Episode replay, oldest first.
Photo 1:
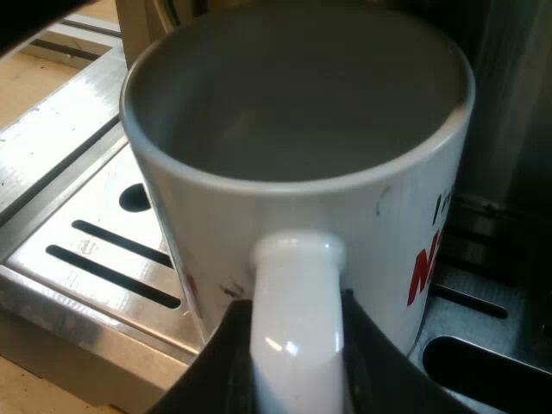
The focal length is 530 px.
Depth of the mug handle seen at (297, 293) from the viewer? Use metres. 0.098 meters
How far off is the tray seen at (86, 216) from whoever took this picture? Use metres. 0.243 meters
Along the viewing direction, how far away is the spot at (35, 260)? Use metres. 0.227 meters
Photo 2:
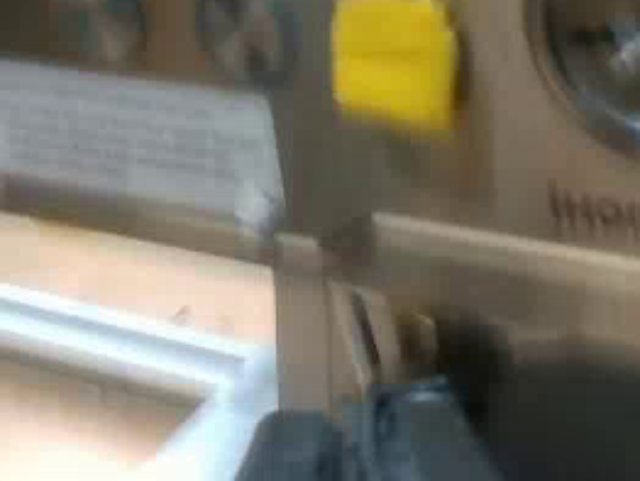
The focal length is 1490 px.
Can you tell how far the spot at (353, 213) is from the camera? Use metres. 0.257 meters
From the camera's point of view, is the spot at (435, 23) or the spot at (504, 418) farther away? the spot at (504, 418)
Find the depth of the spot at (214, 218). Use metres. 0.271 meters
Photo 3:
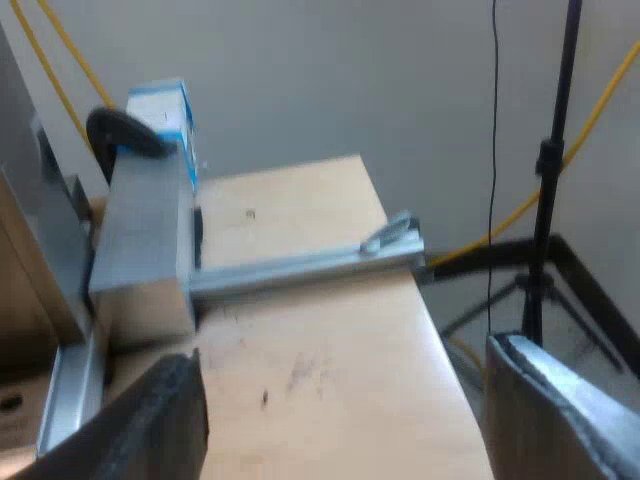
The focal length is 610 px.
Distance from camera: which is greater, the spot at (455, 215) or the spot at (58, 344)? the spot at (455, 215)
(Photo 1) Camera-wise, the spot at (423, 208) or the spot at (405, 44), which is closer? the spot at (423, 208)
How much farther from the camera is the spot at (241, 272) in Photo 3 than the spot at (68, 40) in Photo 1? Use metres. 0.195 meters
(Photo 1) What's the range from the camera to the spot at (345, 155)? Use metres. 0.174 meters
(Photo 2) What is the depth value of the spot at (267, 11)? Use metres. 0.244 meters
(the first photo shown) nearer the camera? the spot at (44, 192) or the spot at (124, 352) the spot at (124, 352)
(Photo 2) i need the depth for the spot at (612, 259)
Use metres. 0.238 meters
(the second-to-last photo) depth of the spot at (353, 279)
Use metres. 0.264 meters
